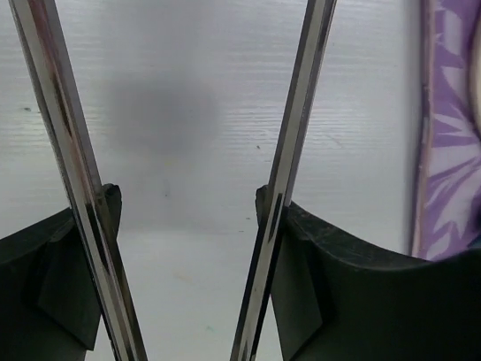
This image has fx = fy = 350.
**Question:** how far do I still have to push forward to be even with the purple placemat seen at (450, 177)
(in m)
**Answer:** about 0.052 m

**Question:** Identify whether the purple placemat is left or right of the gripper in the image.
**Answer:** right

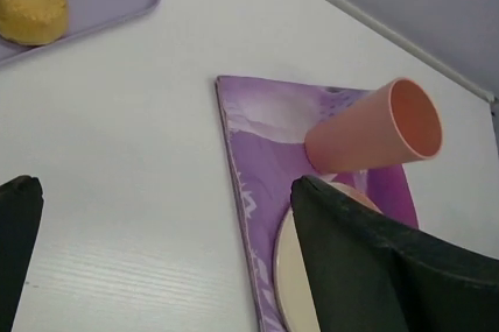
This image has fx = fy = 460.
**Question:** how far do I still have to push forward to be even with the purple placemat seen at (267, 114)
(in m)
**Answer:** about 0.257 m

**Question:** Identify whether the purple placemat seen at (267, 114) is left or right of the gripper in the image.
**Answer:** right

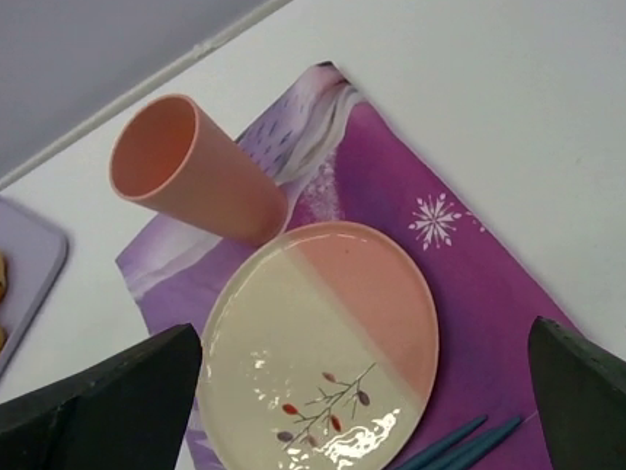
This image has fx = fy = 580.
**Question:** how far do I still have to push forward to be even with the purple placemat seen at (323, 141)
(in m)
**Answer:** about 0.321 m

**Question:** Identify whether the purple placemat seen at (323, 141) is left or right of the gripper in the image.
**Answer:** left

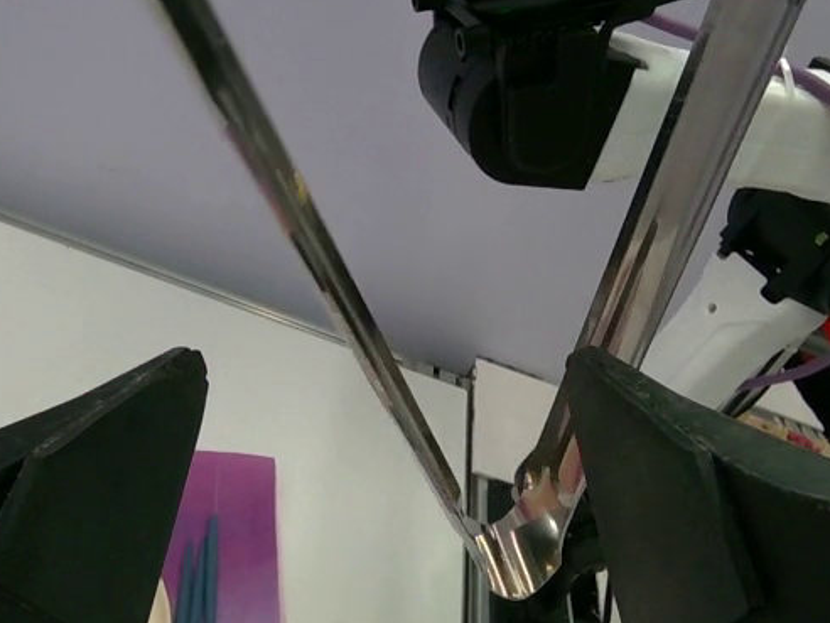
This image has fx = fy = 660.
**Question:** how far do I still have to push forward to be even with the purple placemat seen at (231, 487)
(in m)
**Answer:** about 0.127 m

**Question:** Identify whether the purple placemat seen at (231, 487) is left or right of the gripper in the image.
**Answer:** left

